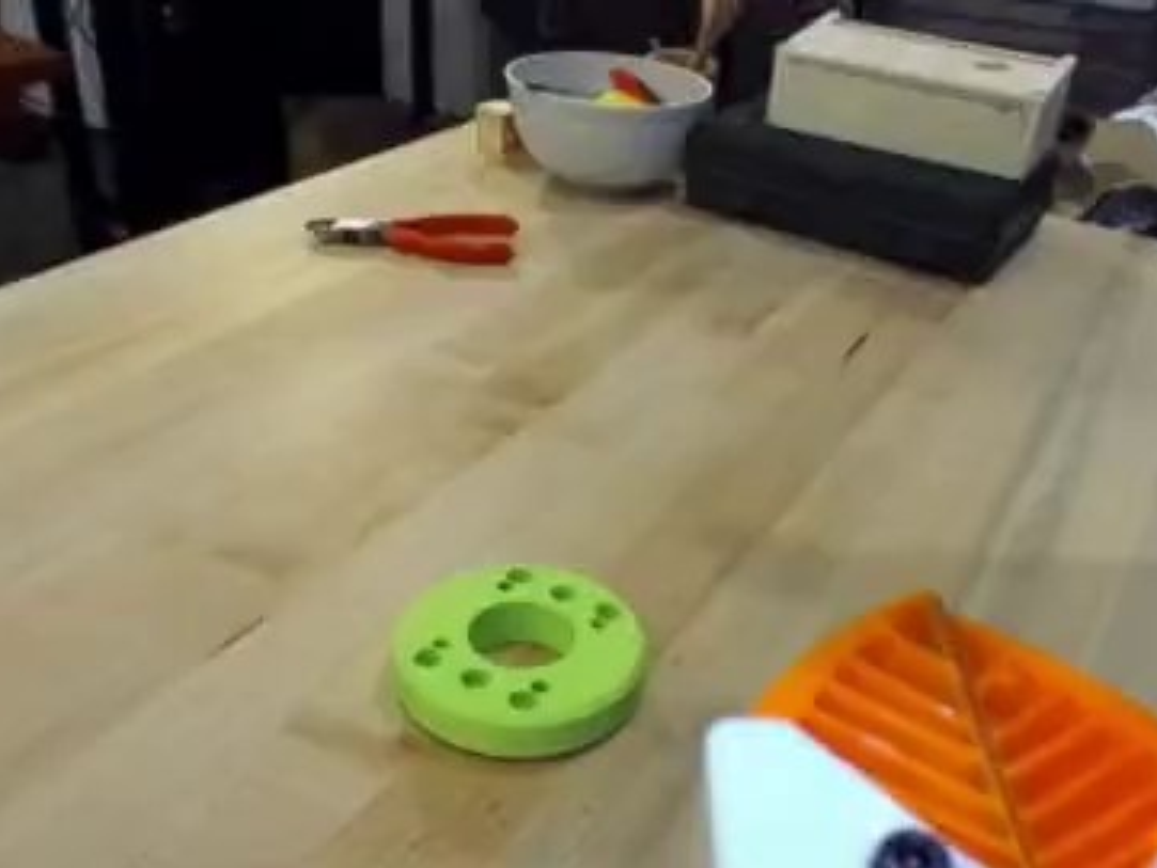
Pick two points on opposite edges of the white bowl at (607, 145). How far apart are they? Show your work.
Actual span ≈ 12.8 cm
Edge pixels: (517, 120), (697, 120)
Span in the image = 697 − 517 = 180 px
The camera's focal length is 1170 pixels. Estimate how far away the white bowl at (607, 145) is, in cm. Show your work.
Depth = focal length × actual span ÷ span in the image = 1170 × 12.8 ÷ 180 = 83.2 cm
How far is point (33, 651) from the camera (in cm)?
41.2
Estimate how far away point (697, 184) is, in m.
0.84
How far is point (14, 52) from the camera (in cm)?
143.1
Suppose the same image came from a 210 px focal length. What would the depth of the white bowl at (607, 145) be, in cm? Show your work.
Depth = focal length × actual span ÷ span in the image = 210 × 12.8 ÷ 180 = 14.9 cm
